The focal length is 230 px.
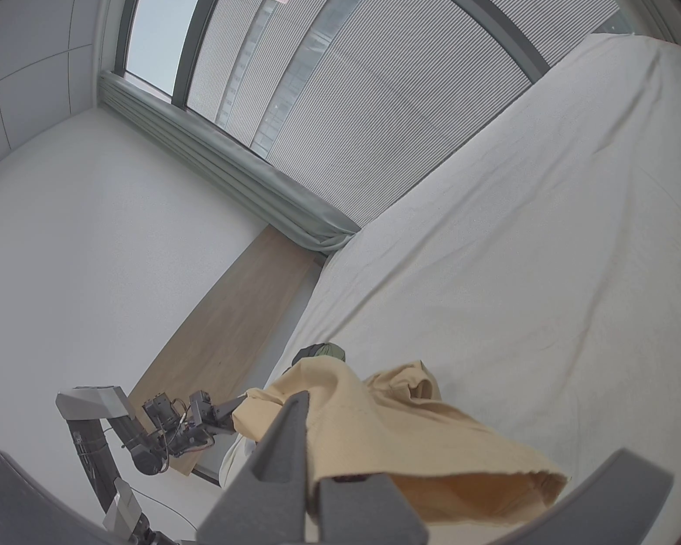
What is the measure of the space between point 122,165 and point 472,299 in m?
1.961

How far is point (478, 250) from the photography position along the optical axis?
1.495 feet

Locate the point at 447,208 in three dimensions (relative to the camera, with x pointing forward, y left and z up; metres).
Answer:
(0.679, -0.341, 0.202)

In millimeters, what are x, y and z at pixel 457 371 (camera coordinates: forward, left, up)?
(325, -189, -154)

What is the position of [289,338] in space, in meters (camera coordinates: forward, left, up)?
(1.171, 0.273, -0.356)

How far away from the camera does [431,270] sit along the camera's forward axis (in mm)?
556

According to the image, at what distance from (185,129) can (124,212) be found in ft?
2.161

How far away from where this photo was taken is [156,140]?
1237 millimetres

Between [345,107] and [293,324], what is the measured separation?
3.975ft

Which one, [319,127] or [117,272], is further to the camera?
[319,127]

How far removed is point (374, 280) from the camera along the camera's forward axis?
0.780 m

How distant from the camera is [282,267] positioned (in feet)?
4.438

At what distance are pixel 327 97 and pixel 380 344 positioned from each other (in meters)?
1.210

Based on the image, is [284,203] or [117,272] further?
[284,203]

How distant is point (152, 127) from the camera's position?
110.3 cm

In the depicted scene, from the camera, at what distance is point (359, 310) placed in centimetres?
72.9

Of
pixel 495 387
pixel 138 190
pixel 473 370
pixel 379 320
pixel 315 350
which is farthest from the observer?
pixel 138 190

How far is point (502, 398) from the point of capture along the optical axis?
0.238 meters

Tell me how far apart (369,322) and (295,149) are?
1.133 m

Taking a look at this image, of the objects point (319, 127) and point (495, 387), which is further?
point (319, 127)

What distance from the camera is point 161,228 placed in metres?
1.027

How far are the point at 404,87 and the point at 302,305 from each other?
1.287 metres

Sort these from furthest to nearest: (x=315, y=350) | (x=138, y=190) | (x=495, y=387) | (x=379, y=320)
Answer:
(x=138, y=190), (x=315, y=350), (x=379, y=320), (x=495, y=387)
